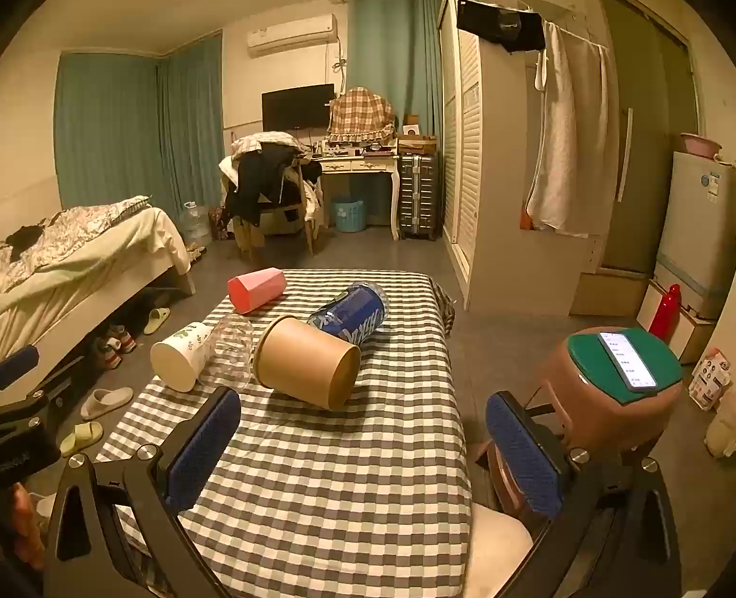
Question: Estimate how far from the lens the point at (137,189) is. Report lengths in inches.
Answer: around 93.4 inches

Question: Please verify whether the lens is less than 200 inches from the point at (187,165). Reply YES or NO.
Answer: YES

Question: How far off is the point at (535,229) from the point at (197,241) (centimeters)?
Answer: around 267.7 centimeters

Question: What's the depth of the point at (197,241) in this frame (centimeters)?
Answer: around 240.9 centimeters

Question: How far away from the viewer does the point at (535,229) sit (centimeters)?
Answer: around 114.3 centimeters

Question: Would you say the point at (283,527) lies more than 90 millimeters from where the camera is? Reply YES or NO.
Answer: YES

